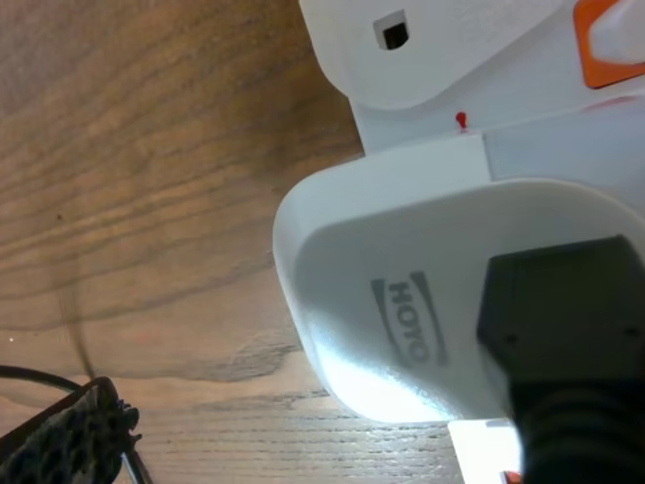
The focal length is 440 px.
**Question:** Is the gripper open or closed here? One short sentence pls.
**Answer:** It looks open, with a wide gap between the dark parts at the lower left and the right.

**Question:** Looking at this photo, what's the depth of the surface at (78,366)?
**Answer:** The camera is 19.7 cm from the surface at (78,366).

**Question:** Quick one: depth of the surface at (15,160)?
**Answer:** 16.7 cm, roughly.

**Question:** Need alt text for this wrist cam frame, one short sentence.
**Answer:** Close-up of a white plastic device on a brown wood-grain surface, with dark gripper parts at the edges.

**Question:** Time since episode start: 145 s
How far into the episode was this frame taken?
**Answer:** 145 s

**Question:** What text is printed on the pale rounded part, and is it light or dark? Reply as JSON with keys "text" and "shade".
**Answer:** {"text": "HOYO", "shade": "dark"}

